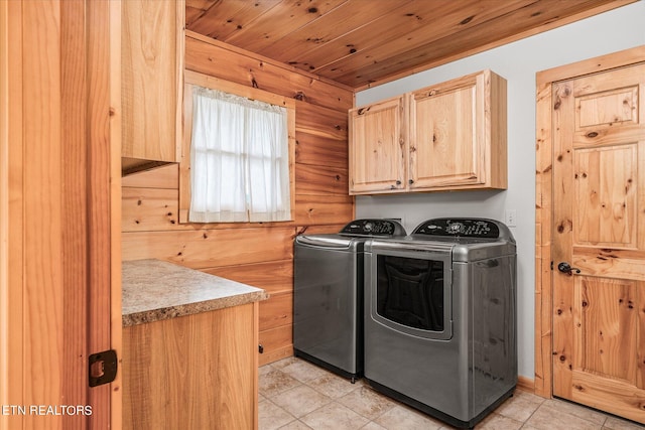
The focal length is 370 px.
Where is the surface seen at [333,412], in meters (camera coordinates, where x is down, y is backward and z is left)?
(1.19, -2.26, -0.06)

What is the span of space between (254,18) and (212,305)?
1.91 meters

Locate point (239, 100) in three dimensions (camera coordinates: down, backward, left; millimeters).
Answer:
(-849, -2768, 614)

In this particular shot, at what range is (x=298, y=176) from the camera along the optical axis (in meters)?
3.18

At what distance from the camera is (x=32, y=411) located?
21.6 inches

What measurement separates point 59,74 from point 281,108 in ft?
8.38

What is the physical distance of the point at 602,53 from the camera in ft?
7.32

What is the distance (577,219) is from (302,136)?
2.09 m

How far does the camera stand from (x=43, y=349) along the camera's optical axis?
0.55m

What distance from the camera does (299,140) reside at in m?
3.20

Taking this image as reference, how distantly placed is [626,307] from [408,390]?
1343 millimetres

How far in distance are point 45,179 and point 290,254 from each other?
2.62m

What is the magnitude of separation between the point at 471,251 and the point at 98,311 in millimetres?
1881

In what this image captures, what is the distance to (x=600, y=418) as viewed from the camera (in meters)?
2.17

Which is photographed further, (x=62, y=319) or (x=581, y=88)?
(x=581, y=88)

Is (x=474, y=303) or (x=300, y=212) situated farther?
(x=300, y=212)

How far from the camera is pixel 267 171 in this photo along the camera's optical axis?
291 centimetres

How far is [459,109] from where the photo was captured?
2.53 meters

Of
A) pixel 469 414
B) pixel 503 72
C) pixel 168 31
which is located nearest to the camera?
pixel 168 31

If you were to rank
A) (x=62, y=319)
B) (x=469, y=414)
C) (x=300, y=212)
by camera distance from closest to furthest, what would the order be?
(x=62, y=319) < (x=469, y=414) < (x=300, y=212)

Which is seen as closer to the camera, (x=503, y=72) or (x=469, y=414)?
(x=469, y=414)

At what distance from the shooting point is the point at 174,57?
3.40ft

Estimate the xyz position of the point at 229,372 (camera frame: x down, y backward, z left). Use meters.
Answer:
(0.53, -1.27, 0.31)
